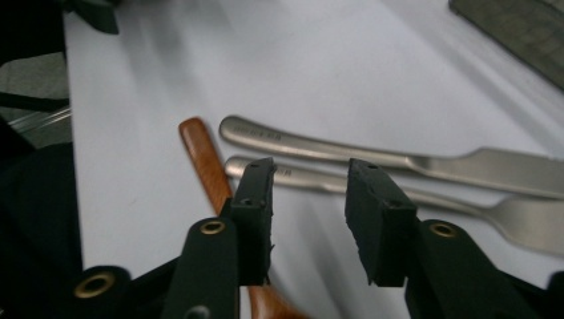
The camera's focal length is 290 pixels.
[INFO] pixel (277, 301) camera distance: 12.3 centimetres
[INFO] sensor-to-pixel (79, 138) distance: 19.0 centimetres
[INFO] distance camera to pixel (460, 214): 13.0 centimetres
[INFO] pixel (140, 100) camera depth: 19.8 centimetres
